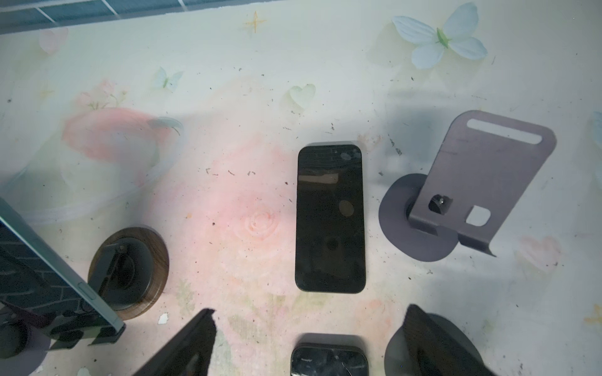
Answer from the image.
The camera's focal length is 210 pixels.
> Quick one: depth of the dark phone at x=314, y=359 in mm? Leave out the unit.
198
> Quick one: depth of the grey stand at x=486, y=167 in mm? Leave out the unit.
144
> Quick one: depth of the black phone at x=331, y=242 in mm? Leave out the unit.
222
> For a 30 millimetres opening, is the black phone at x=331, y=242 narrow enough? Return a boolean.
false
